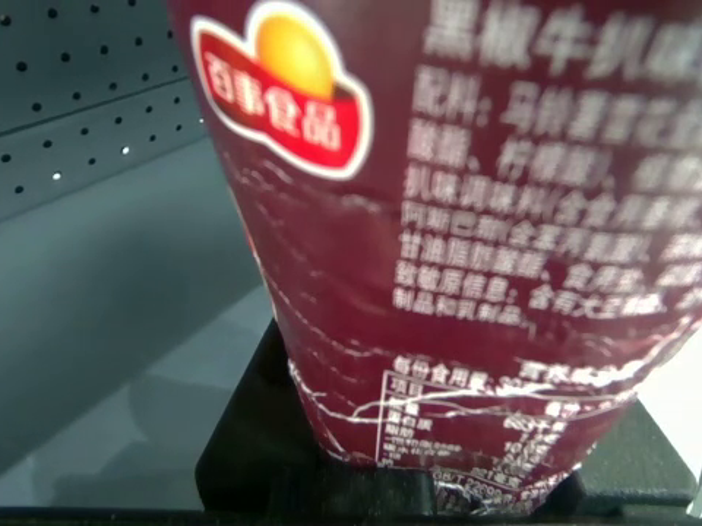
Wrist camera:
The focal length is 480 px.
camera depth of pixel (43, 202) (mm)	335
more distant: pixel (59, 339) or pixel (148, 271)	pixel (148, 271)
measured depth of pixel (65, 370) (mm)	253
pixel (130, 235) z distance from camera (mm)	328
